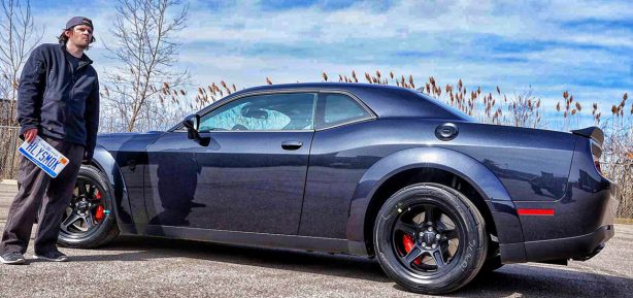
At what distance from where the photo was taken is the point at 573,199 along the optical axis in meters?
3.80

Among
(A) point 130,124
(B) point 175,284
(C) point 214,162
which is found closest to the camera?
(B) point 175,284

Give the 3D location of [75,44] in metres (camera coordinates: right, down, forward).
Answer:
(-1.79, -0.78, 4.78)

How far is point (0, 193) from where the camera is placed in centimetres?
1088

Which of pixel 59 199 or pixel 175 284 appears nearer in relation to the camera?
pixel 175 284

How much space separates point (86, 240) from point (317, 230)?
2125 mm

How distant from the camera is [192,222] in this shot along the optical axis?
4.89m

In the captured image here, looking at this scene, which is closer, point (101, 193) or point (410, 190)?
point (410, 190)

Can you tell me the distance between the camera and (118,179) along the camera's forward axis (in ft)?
17.2

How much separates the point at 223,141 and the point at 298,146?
2.22 ft

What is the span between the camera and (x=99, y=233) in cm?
527

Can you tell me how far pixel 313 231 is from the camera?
4.41 metres

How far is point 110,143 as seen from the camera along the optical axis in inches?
213

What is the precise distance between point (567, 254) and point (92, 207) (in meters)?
3.73

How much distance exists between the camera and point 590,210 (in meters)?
3.83

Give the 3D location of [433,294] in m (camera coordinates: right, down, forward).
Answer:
(0.73, 0.90, 3.99)

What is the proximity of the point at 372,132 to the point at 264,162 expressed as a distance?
2.71ft

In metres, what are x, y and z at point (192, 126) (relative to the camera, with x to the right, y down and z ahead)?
(-0.96, -0.18, 4.96)

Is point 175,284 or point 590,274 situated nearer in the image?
point 175,284

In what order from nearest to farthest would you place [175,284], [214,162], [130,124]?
[175,284] → [214,162] → [130,124]

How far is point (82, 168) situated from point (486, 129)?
3324mm

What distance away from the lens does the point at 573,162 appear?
12.6 feet

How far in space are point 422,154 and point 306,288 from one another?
112cm
